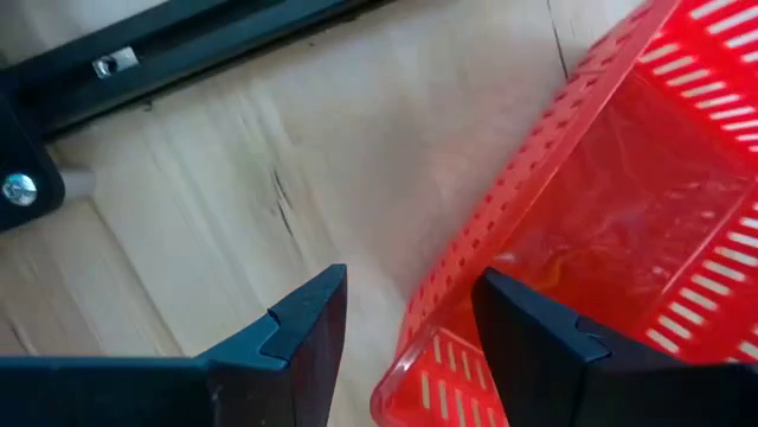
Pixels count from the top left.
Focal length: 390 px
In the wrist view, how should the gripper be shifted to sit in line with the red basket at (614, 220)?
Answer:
8.6 cm right, then 0.0 cm up
